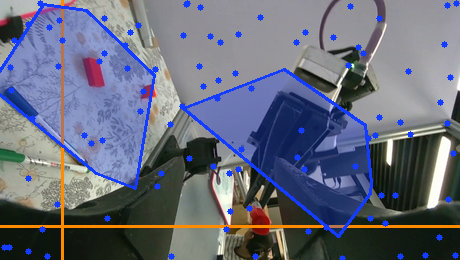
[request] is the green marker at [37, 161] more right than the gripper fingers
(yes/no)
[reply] no
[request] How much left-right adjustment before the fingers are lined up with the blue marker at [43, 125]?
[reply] left by 251 mm
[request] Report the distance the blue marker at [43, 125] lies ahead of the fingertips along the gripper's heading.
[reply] 125 mm
